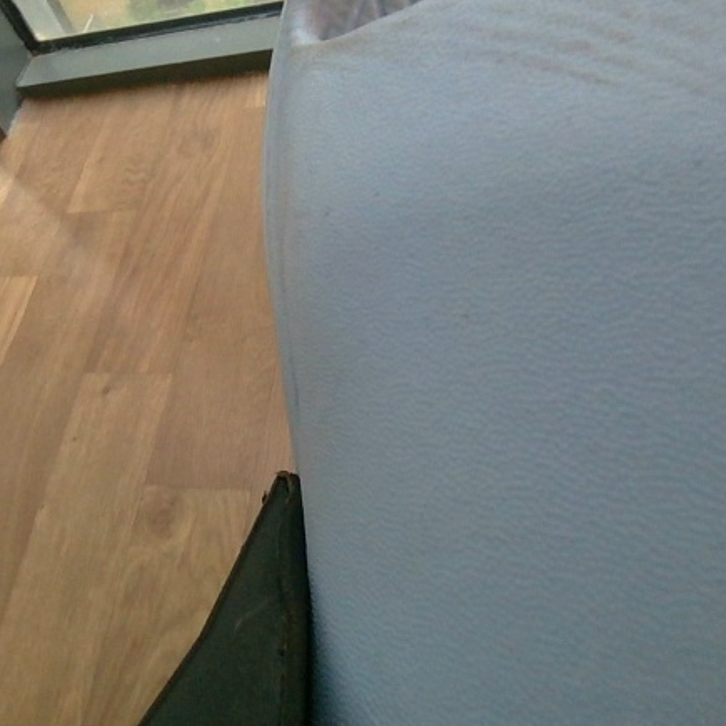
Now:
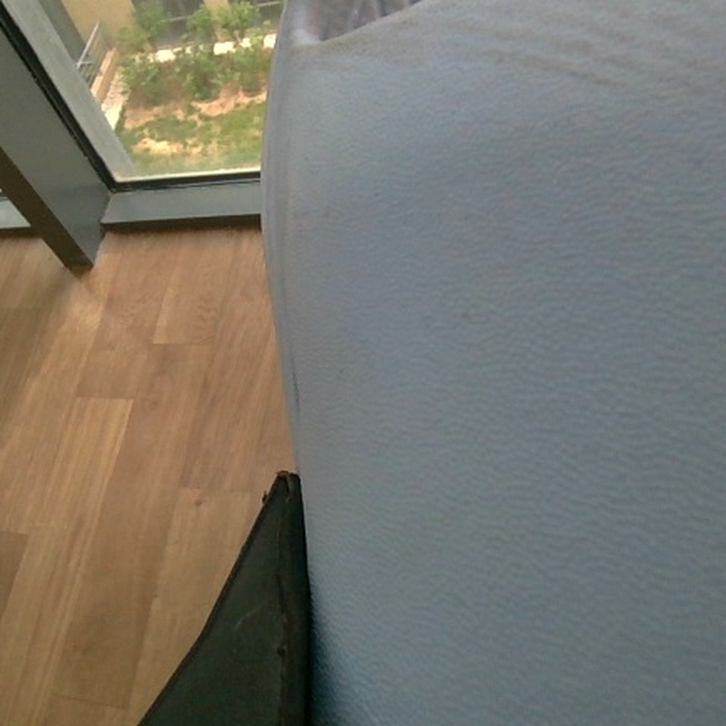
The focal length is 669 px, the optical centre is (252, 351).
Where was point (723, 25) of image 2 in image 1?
moved
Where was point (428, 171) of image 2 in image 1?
moved
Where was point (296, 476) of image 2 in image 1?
on the gripper
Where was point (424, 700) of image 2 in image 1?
on the gripper
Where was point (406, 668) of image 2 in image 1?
on the gripper
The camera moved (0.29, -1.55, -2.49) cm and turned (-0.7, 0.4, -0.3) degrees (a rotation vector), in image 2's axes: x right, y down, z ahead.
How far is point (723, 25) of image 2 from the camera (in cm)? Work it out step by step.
Match in image 1: it moved, so can't triangulate
Estimated depth: about 6.5 cm
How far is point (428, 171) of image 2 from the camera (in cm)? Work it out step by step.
Match in image 1: it moved, so can't triangulate
Estimated depth: about 6.8 cm
